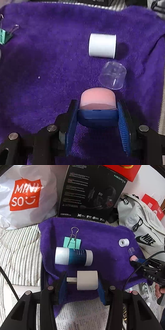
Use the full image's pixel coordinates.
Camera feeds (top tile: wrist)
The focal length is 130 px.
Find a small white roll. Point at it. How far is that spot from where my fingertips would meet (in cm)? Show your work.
Where the fingertips would meet: at (98, 106), depth: about 12.9 cm
Small white roll: at (102, 45), depth: about 14.8 cm
Ahead = object depth - fingertip depth = 14.8 - 12.9 = 1.9 cm
Right of the fingertips: about 0.5 cm
Down from the fingertips: about -6.5 cm
Straight-line distance = sqrt(ahead^2 + right^2 + down^2) = sqrt(1.9^2 + 0.5^2 + (-6.5)^2) = 6.8 cm
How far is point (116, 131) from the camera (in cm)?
11.7
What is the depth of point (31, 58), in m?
0.169
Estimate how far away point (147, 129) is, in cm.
7.4
